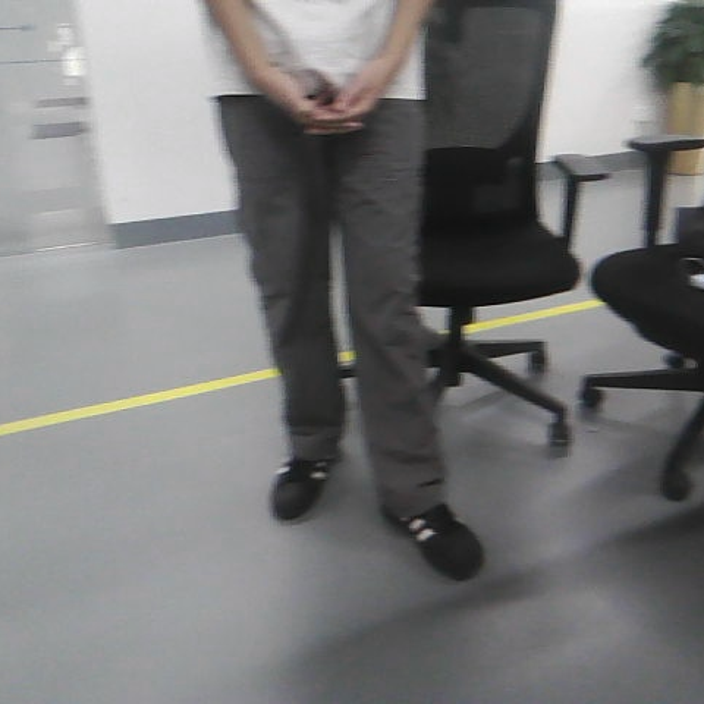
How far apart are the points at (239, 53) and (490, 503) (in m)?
0.991
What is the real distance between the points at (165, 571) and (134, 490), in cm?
28.5
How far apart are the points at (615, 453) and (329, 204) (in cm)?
87.1
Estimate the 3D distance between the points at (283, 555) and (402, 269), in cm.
60.6
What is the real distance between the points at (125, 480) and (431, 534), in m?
0.728
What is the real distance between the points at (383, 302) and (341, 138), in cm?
30.1
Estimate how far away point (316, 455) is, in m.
1.581
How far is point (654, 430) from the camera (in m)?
1.795
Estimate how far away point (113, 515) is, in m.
1.516
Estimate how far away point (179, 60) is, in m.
3.095
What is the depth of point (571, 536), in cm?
143.7
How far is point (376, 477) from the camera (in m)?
1.622
